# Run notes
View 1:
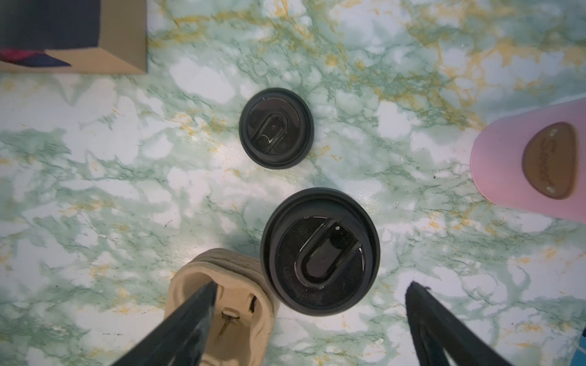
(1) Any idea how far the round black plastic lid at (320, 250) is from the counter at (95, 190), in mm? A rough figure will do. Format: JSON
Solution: {"answer_mm": 305}
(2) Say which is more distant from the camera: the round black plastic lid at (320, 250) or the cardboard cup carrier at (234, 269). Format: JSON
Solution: {"answer": "cardboard cup carrier"}
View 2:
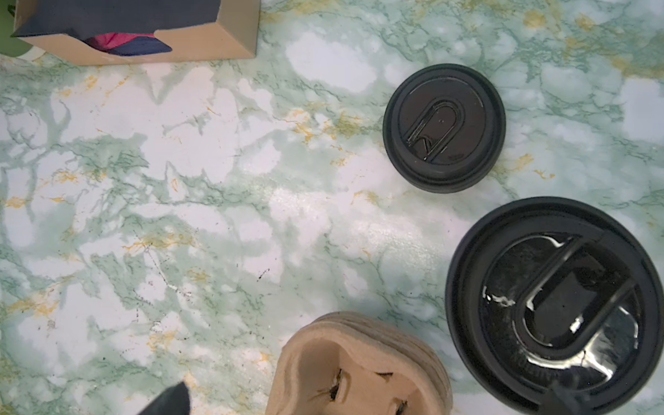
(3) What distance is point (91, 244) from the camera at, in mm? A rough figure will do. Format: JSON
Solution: {"answer_mm": 365}
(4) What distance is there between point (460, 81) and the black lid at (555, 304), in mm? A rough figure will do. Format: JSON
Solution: {"answer_mm": 162}
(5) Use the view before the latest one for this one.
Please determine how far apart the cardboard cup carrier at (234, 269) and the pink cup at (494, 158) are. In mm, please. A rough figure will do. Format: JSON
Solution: {"answer_mm": 293}
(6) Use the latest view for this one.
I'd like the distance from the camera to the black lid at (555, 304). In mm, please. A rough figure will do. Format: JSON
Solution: {"answer_mm": 145}
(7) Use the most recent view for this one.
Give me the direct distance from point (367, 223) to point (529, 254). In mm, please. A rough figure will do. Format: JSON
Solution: {"answer_mm": 152}
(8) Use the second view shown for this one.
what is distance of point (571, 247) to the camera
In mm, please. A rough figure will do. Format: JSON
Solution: {"answer_mm": 145}
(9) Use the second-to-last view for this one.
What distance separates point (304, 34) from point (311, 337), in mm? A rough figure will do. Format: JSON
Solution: {"answer_mm": 359}
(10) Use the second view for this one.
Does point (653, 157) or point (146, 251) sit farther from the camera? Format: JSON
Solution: {"answer": "point (146, 251)"}
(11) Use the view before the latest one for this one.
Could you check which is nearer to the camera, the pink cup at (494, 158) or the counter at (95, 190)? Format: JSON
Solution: {"answer": "pink cup"}
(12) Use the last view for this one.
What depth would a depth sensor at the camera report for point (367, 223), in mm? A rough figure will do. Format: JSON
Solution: {"answer_mm": 294}
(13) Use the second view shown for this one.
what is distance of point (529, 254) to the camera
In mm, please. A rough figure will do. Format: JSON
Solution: {"answer_mm": 152}
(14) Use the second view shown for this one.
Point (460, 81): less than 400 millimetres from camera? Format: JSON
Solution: {"answer": true}
